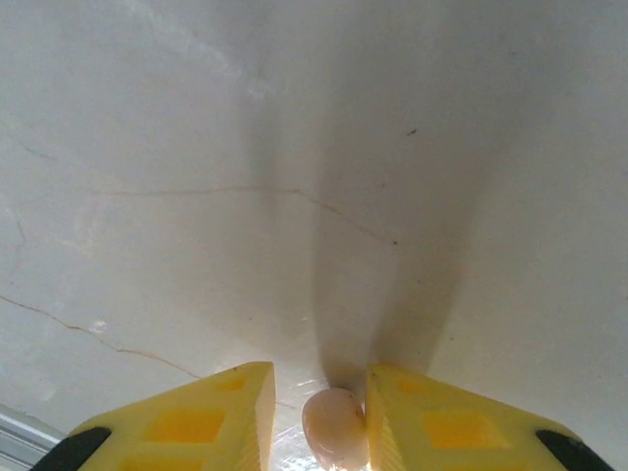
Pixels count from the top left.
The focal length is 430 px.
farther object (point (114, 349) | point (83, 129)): point (114, 349)
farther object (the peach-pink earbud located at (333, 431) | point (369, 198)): peach-pink earbud located at (333, 431)
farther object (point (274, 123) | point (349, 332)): point (349, 332)
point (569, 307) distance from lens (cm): 7.2
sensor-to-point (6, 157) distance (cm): 7.8
